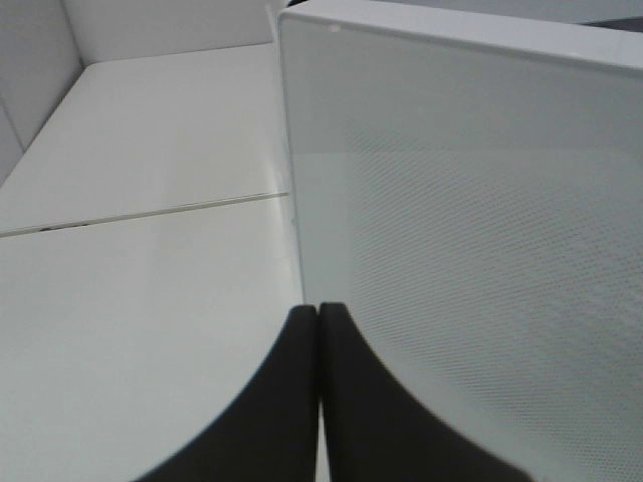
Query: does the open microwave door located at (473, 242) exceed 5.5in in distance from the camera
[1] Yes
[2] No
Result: [1] Yes
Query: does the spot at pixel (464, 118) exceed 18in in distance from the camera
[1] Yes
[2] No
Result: [2] No
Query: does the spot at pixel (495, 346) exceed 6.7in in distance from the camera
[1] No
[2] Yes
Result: [2] Yes
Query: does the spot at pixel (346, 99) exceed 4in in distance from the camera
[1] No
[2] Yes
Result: [2] Yes
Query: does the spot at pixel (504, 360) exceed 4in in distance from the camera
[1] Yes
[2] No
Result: [1] Yes
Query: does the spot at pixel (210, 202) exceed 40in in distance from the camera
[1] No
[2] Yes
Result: [1] No
